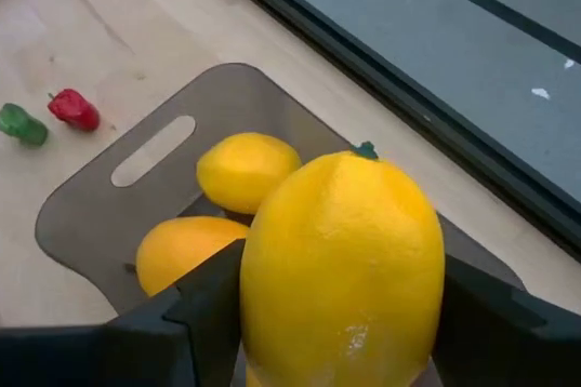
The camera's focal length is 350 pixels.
The sideways direction that takes the gripper toward the yellow fruit at pixel (246, 165) is left.
direction to move the green pepper at pixel (14, 122) to reach the yellow fruit at pixel (246, 165), left or right: right
For the yellow fruit at pixel (246, 165) to get to the red pepper at pixel (75, 111), it must be dragged across the image to the left.
